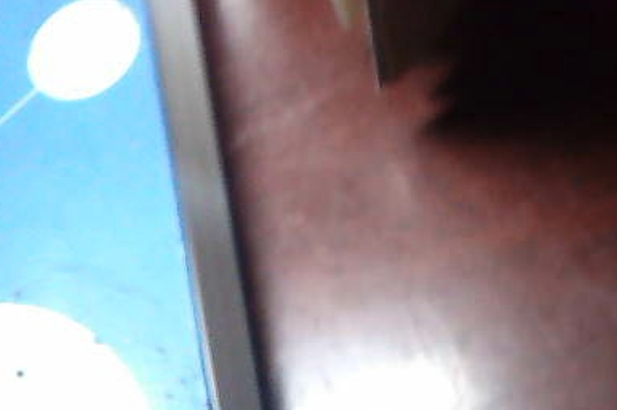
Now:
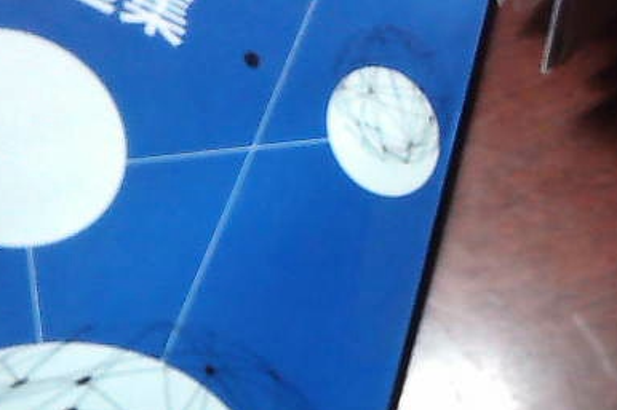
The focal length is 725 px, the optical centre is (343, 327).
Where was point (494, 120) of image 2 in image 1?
[349, 132]
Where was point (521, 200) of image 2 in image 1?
[375, 203]
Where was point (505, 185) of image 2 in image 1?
[361, 191]
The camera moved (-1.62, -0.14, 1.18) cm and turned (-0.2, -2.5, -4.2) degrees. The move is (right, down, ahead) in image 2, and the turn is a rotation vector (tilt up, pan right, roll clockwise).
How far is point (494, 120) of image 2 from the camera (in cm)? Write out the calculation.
Same point in image 1: (349, 132)
Lens distortion: small
Without the rotation = (349, 132) rotated by (0.2, 2.5, 4.2) degrees = (395, 131)
Shift in x = 395 − 494 = -99 px
Pixels from centre = 395 − 343 = 52 px
Depth = (focal length × move right − pixels from centre × move ahead) / shift = (725 × (-1.62) − 52 × 1.18) / (-99) = (-1174.5 − 61.36) / (-99) = -1235.86 / (-99) = 12.5 cm
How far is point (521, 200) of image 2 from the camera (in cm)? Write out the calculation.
Same point in image 1: (375, 203)
Lens distortion: small
Without the rotation = (375, 203) rotated by (0.2, 2.5, 4.2) degrees = (416, 204)
Shift in x = 416 − 521 = -105 px
Pixels from centre = 416 − 343 = 73 px
Depth = (focal length × move right − pixels from centre × move ahead) / shift = (725 × (-1.62) − 73 × 1.18) / (-105) = (-1174.5 − 86.14) / (-105) = -1260.64 / (-105) = 12.0 cm
